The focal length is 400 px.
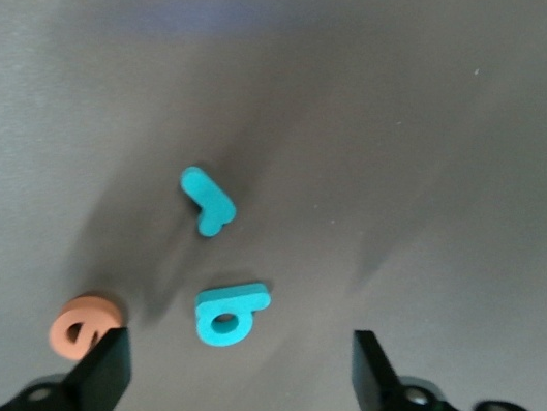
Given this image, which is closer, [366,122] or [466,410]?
[366,122]

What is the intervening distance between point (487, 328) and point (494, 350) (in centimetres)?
1.9

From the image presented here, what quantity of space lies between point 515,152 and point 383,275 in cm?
8.6

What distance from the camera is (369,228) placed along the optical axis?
18.4 cm

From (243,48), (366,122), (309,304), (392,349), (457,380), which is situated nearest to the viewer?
(243,48)

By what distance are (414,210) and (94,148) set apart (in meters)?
0.139

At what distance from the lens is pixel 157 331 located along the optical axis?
17.5 centimetres

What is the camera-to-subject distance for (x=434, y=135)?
17.5cm

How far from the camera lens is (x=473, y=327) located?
8.85 inches

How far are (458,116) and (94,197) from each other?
155mm

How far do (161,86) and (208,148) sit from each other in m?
0.028

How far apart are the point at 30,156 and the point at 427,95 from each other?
6.12 inches

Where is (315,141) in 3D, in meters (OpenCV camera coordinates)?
(0.017, -0.026, 0.162)

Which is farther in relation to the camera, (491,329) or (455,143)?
(491,329)

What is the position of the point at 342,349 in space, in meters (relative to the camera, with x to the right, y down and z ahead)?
(0.035, 0.073, 0.205)

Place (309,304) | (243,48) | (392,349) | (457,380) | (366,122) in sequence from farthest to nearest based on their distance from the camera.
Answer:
1. (457,380)
2. (392,349)
3. (309,304)
4. (366,122)
5. (243,48)

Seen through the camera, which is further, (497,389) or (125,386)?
(497,389)

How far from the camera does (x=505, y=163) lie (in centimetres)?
19.0

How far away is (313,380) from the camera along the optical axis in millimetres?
208

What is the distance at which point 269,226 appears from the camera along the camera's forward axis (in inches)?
6.71

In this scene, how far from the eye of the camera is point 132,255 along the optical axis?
16.0 cm

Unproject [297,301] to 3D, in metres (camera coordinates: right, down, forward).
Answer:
(0.011, 0.045, 0.188)

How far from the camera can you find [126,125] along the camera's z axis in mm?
142
